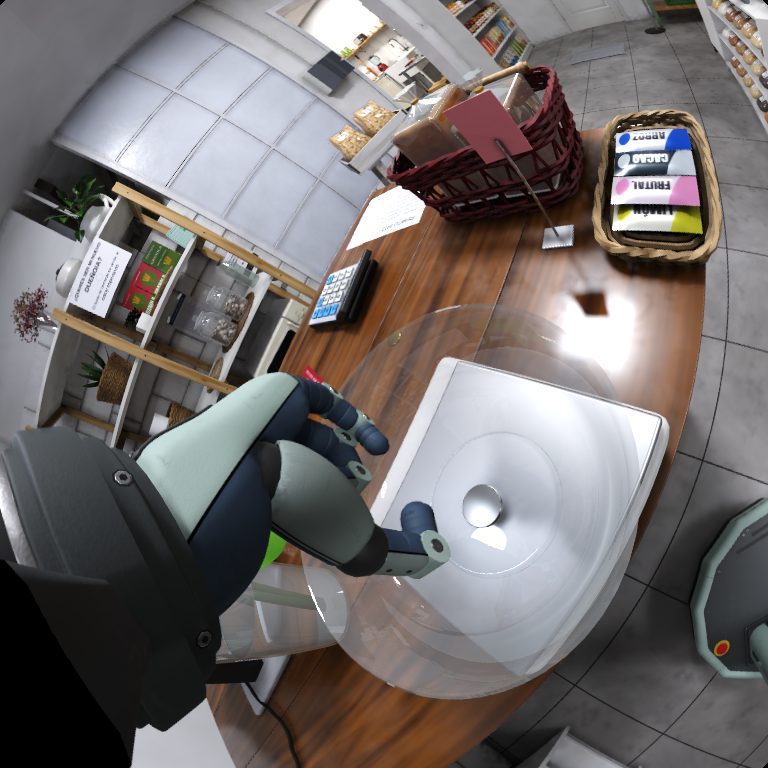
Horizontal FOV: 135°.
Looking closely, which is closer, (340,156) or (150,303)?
(150,303)

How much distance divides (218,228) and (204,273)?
278mm

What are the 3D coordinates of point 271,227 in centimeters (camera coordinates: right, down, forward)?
(-69.0, -95.9, 175.5)

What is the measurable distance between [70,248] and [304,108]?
5.594 ft

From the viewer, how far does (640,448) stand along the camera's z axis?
12.5 centimetres

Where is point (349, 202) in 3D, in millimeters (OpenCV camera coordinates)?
(-238, -1252, 1997)

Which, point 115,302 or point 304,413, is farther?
point 115,302

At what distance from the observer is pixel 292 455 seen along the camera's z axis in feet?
0.257

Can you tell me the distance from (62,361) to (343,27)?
6118 millimetres

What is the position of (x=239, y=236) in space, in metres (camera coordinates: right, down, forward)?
(-0.850, -0.868, 1.650)

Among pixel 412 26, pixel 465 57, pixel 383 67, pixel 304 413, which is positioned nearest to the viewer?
pixel 304 413

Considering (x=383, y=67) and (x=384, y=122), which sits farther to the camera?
(x=383, y=67)

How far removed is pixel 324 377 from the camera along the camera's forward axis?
494 millimetres

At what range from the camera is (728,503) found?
56.8 centimetres

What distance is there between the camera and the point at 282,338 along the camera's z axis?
157.7cm

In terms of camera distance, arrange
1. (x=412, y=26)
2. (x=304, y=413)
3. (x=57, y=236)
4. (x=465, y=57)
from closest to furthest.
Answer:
(x=304, y=413), (x=57, y=236), (x=412, y=26), (x=465, y=57)

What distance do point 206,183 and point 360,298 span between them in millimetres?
1729

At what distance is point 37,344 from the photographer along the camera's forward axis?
3.474 ft

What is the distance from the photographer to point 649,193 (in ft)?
0.572

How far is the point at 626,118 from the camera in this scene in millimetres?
210

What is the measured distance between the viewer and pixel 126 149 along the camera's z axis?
107.7cm

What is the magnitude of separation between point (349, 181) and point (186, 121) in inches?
46.94

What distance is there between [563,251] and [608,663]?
129.7cm
